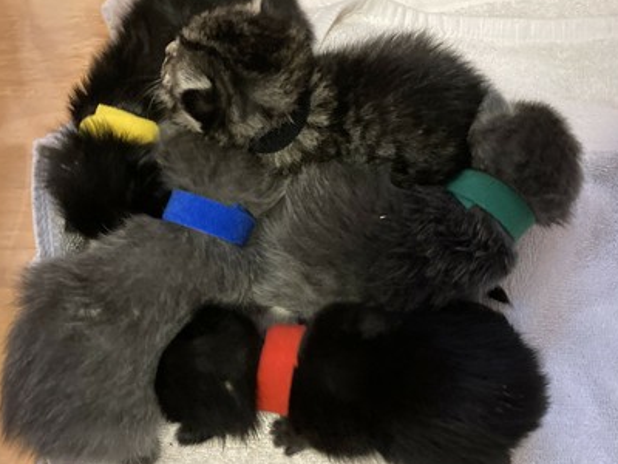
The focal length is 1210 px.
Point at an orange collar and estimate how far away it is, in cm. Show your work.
Pixel: (278, 367)
Edge pixels: (269, 412), (286, 324)
Span in pixels = sqrt((286 - 269)^2 + (412 - 324)^2) = 90 px
Actual span ≈ 3.3 cm
Distance = focal length * actual span / span in pixels = 1210 * 3.3 / 90 = 44.4 cm
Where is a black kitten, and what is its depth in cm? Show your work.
Pixel: (370, 387)
Edge pixels: (159, 371), (546, 402)
Span in pixels = sqrt((546 - 159)^2 + (402 - 371)^2) = 388 px
Actual span ≈ 14.0 cm
Distance = focal length * actual span / span in pixels = 1210 * 14.0 / 388 = 43.7 cm
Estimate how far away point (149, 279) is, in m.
0.46
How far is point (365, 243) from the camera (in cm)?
46.4
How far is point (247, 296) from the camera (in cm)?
47.8
